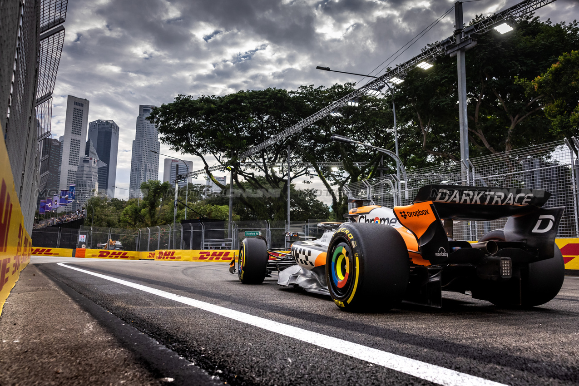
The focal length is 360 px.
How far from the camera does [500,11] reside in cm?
1193

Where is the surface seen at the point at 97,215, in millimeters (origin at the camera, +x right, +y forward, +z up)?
(-35229, 66875, -4049)

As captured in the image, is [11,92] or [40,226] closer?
[11,92]

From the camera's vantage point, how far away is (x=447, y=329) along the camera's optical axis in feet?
6.82

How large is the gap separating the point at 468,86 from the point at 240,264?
15.8 metres

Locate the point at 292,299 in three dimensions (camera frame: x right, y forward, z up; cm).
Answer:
(3, 354, -104)

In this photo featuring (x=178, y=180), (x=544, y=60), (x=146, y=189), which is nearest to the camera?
(x=544, y=60)

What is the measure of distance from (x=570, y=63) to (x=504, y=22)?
2.96 meters

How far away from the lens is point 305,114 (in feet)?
92.7

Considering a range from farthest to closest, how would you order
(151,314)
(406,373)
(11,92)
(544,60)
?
(544,60) → (11,92) → (151,314) → (406,373)

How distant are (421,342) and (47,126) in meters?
8.57

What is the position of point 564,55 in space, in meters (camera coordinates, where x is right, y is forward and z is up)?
(9.51, 12.59, 4.75)

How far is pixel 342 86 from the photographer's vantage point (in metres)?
27.3

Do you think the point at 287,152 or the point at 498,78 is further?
the point at 287,152

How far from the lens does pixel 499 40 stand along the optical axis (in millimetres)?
15938

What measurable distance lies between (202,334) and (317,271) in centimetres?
245

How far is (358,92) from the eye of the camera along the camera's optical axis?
20.8m

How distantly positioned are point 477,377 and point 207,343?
3.53 feet

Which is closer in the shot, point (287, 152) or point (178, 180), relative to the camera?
point (287, 152)

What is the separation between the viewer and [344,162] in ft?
85.9

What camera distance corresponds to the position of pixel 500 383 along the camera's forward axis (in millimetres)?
1170

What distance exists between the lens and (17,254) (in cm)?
499

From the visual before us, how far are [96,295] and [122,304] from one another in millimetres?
797
